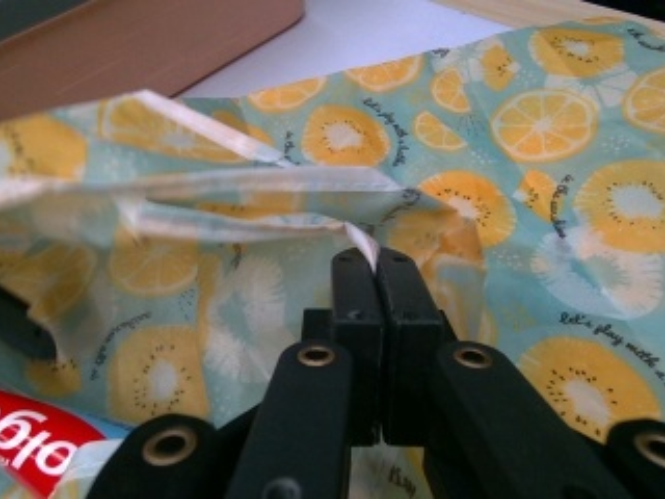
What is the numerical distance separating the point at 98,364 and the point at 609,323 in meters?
0.202

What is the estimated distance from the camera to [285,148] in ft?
0.798

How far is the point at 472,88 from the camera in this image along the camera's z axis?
25.1cm

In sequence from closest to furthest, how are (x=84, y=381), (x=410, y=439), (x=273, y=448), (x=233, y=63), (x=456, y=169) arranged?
(x=273, y=448)
(x=410, y=439)
(x=84, y=381)
(x=456, y=169)
(x=233, y=63)

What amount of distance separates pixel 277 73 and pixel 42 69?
13.4 cm

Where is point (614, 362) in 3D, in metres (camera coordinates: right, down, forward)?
(0.102, 0.041, 0.165)

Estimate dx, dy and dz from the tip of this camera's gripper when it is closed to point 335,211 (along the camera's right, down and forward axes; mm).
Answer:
(-5, -20, 47)

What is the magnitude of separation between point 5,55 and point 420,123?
20.7 cm

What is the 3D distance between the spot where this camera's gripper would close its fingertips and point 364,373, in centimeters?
3.7

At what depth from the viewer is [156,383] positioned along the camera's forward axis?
6.83 inches

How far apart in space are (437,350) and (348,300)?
0.019 metres

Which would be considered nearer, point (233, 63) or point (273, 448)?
point (273, 448)

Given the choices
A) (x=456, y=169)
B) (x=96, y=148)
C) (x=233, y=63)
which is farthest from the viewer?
(x=233, y=63)

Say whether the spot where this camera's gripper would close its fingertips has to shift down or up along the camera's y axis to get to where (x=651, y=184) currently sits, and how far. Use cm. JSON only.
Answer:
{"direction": "up", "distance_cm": 3.5}

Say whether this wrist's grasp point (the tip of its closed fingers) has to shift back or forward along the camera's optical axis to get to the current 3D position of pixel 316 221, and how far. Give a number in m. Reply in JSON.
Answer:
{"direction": "forward", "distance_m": 0.041}

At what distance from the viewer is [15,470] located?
0.099 metres

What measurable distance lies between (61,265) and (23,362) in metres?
0.045

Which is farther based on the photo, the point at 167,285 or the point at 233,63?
the point at 233,63

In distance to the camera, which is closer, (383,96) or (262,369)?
(262,369)

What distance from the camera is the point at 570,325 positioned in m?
0.174

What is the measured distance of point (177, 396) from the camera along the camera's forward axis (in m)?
0.170

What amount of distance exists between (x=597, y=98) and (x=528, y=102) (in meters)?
0.032

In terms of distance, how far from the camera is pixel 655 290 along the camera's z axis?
0.177 m

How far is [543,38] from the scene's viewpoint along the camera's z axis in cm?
25.6

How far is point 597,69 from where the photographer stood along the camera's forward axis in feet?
0.787

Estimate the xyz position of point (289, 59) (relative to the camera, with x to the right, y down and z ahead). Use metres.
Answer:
(-0.029, -0.129, 0.304)

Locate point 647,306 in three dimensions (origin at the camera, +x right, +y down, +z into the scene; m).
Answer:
(0.121, 0.022, 0.175)
